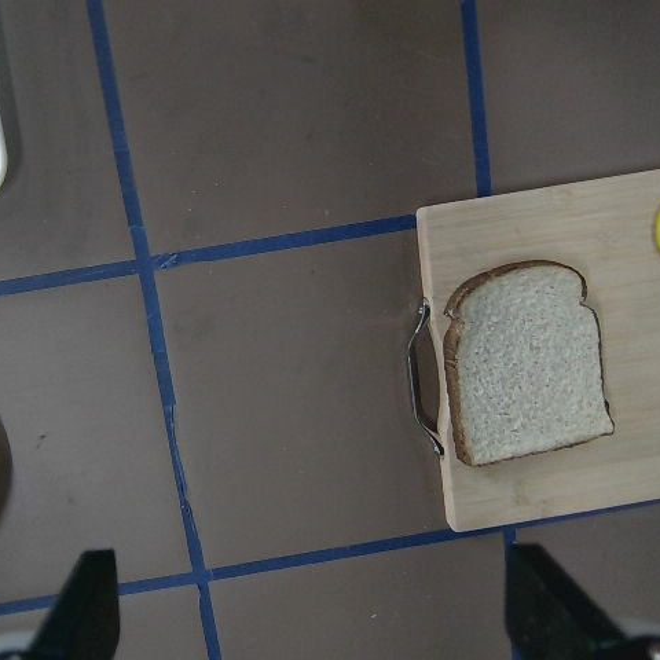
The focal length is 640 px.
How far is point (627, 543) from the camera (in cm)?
49.3
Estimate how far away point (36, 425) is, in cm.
45.4
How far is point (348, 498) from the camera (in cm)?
47.5
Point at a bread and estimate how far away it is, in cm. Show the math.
Location: (521, 340)
Edge pixels: (509, 264), (536, 453)
Size in the image = sqrt((536 - 509)^2 + (453 - 264)^2) = 191 px
Real size ≈ 13.5 cm
Depth = focal length * real size / size in the image = 640 * 13.5 / 191 = 45.2 cm
